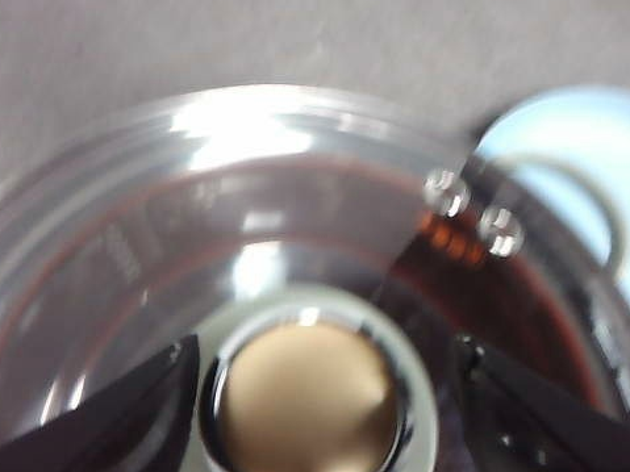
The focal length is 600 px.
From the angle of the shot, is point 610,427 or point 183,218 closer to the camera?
point 610,427

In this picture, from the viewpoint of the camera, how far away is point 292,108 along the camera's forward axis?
0.22 m

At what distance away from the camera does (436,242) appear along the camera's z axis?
228 mm

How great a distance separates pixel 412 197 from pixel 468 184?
0.85 inches

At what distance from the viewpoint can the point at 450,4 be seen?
431 mm

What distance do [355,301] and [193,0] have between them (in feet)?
1.12

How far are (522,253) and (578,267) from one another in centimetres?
1.8

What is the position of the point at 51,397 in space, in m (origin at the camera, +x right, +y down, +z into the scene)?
(-0.093, 0.057, 0.214)

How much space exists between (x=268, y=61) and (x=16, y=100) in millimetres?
159

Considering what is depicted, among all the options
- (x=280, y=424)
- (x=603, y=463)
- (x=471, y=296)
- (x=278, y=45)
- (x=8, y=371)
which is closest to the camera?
(x=603, y=463)

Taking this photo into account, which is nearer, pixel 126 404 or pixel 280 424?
pixel 126 404

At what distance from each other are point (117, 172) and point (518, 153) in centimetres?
26.1

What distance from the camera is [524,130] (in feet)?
1.26

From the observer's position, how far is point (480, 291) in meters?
0.22

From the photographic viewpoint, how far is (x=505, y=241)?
0.21 m

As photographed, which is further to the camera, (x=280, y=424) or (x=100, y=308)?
(x=100, y=308)

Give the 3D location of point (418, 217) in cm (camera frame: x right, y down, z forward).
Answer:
(4.0, -0.7, 22.8)

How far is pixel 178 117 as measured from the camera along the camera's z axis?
0.22m

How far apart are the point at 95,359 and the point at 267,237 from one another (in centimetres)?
8.0

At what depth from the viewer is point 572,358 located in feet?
0.66

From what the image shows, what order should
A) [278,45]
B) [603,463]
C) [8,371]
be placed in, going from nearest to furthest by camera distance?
[603,463]
[8,371]
[278,45]

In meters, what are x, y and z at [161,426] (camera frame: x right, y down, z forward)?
(-0.028, 0.035, 0.109)

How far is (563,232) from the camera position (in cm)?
20.6
